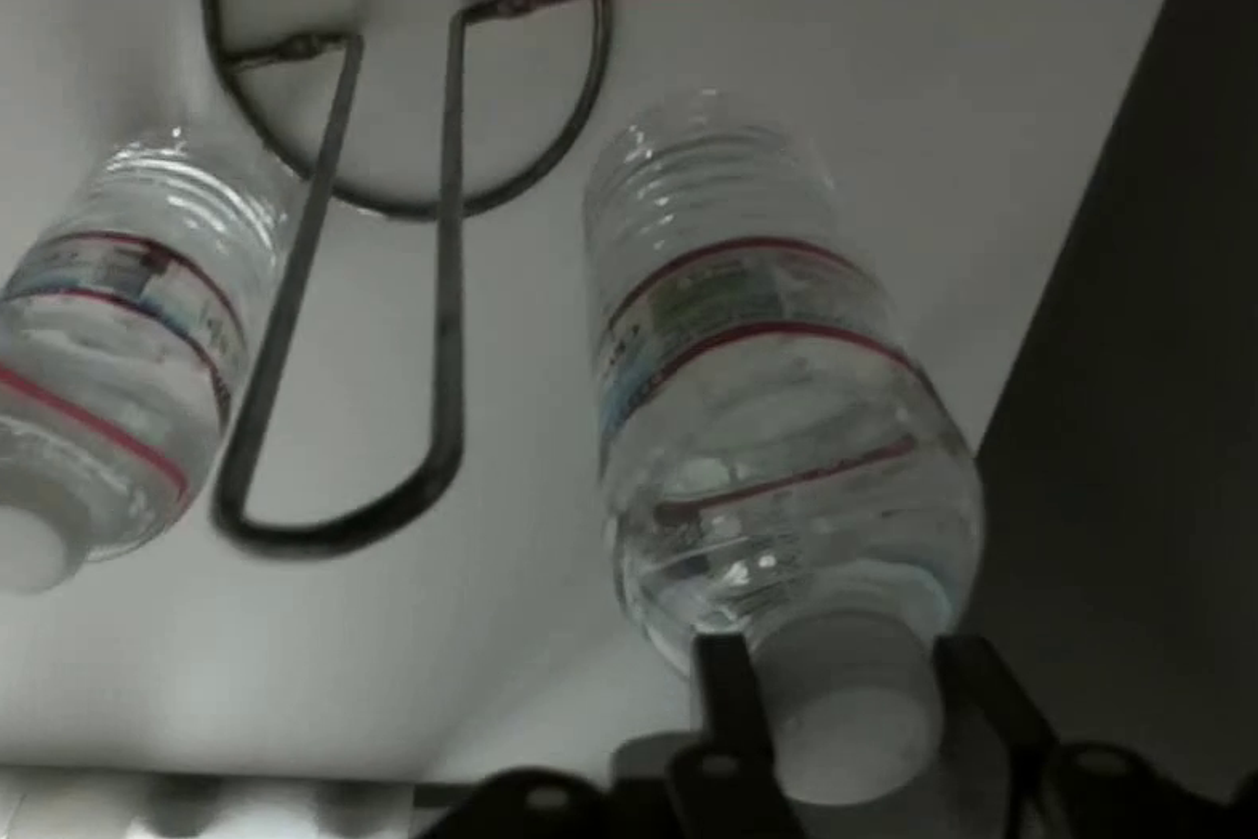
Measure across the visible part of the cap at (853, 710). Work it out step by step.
Physical span ≈ 2.7 cm
Edge pixels: (833, 613), (872, 800)
Span in pixels = √((872 − 833)² + (800 − 613)²) = 191 px
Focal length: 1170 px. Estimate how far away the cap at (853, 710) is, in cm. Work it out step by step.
Depth = focal length × physical span / span in pixels = 1170 × 2.7 / 191 = 16.5 cm
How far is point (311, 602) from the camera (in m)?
0.521
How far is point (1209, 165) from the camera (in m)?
0.942
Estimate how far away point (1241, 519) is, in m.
0.863
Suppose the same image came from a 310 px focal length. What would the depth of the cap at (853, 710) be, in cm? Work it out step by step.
Depth = focal length × physical span / span in pixels = 310 × 2.7 / 191 = 4.4 cm
